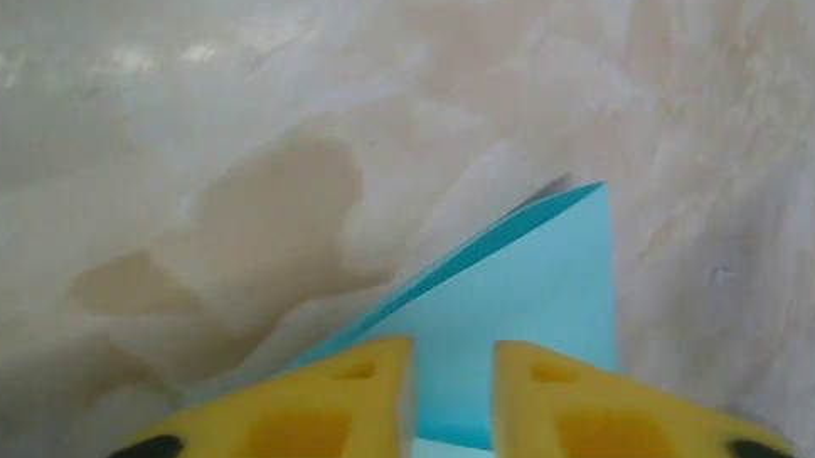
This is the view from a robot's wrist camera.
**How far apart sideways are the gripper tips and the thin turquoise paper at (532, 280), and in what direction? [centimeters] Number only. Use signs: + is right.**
+1.5

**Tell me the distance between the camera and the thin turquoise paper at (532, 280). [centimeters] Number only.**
12.4

